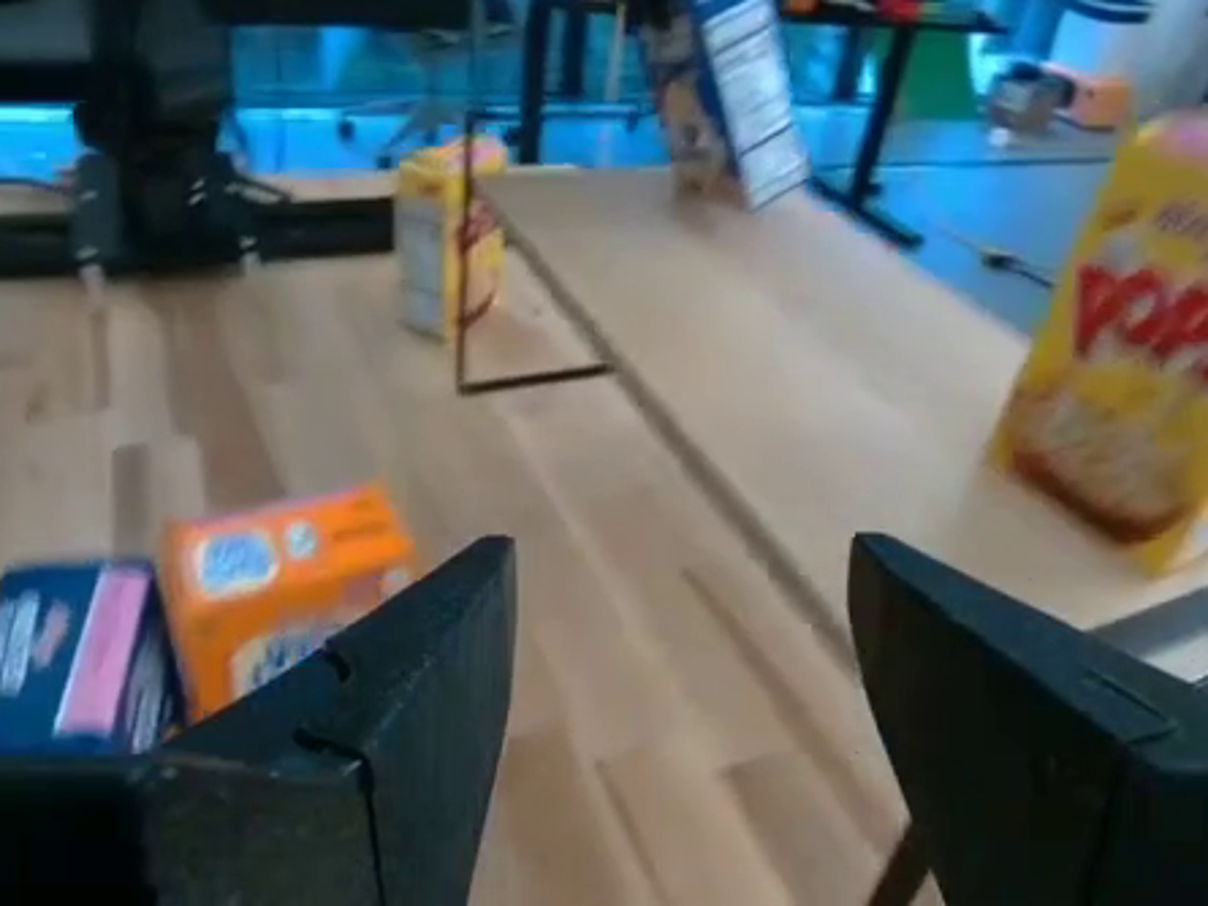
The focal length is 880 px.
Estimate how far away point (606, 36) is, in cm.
279.1
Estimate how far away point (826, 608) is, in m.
0.25
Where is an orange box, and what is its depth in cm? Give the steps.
Location: (278, 570)
Endpoints: (169, 625), (410, 568)
Apparent size = sqrt((410 - 169)^2 + (625 - 568)^2) = 248 px
Actual size: about 7.2 cm
Depth = focal length * actual size / apparent size = 880 * 7.2 / 248 = 25.5 cm
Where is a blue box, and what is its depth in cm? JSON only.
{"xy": [66, 679], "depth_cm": 22.3}
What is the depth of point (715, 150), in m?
0.46
